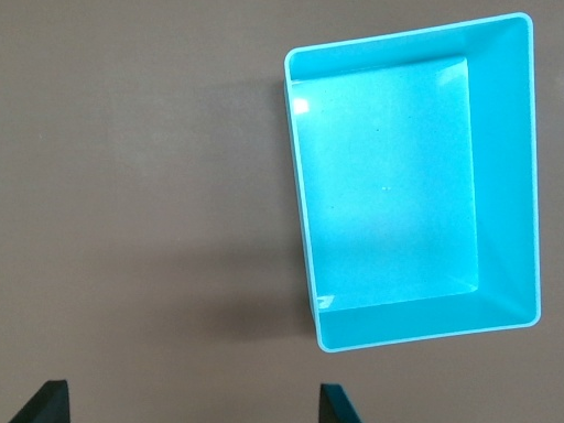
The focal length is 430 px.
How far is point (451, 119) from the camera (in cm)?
51.7
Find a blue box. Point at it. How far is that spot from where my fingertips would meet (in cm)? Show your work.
Where the fingertips would meet: pixel (198, 394), depth ≈ 16.4 cm
Blue box: pixel (413, 136), depth ≈ 52.1 cm
Forward = object depth - fingertip depth = 52.1 - 16.4 = 35.7 cm
Right of the fingertips ≈ 24.1 cm
Down from the fingertips ≈ -18.7 cm
Total distance = √(forward² + right² + down²) = √(35.7² + 24.1² + (-18.7)²) = 47.0 cm
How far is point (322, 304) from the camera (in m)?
0.560
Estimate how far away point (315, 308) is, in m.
0.464
